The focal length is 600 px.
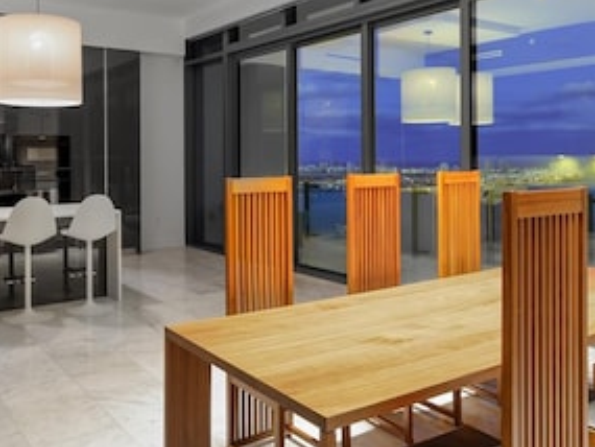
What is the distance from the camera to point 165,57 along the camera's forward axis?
788 cm

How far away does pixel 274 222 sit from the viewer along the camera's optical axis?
2.67 metres

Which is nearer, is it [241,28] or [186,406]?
[186,406]

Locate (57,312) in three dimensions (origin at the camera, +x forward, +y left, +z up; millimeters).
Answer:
(4876, 2020, -730)

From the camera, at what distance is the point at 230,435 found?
2760 mm

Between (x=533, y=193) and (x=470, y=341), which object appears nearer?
(x=533, y=193)

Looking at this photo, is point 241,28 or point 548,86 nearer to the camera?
point 548,86

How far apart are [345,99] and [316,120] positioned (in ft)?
1.67

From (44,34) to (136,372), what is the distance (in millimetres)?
2676

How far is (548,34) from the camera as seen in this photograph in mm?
4334

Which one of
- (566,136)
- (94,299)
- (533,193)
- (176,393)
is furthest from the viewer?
(94,299)

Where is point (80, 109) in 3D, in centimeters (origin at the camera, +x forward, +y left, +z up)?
(703, 271, 142)

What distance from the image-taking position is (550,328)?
62.4 inches

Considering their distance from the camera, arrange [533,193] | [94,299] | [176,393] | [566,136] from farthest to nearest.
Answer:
[94,299] → [566,136] → [176,393] → [533,193]

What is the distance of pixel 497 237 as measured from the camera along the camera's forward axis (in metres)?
4.76

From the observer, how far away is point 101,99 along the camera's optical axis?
7.24 meters

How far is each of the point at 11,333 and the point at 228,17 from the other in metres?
4.41

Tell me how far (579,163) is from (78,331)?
371 cm

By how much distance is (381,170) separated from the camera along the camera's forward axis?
5611 mm

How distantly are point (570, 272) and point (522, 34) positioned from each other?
335 centimetres

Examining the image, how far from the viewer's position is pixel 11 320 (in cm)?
459

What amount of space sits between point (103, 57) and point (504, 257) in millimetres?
6820

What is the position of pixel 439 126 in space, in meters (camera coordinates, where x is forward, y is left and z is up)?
(5.03, -1.14, 0.82)
